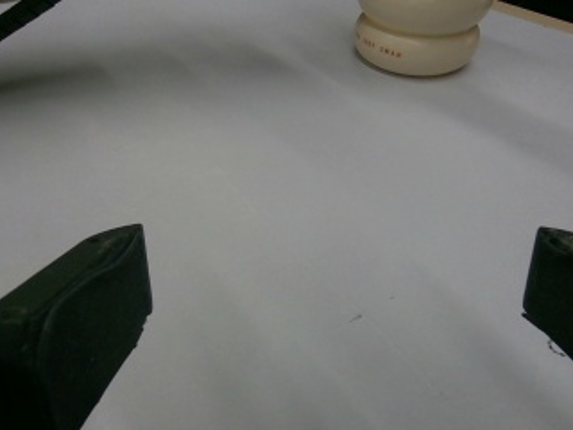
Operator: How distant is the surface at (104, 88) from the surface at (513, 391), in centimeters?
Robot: About 32.4 cm.
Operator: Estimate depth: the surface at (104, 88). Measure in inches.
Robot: About 12.1 in.
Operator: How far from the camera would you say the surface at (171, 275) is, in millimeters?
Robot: About 182 mm.
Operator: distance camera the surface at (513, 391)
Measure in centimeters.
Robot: About 13.9 cm.
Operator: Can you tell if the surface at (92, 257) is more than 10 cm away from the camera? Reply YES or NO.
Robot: NO.
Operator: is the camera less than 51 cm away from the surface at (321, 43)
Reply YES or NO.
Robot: YES.
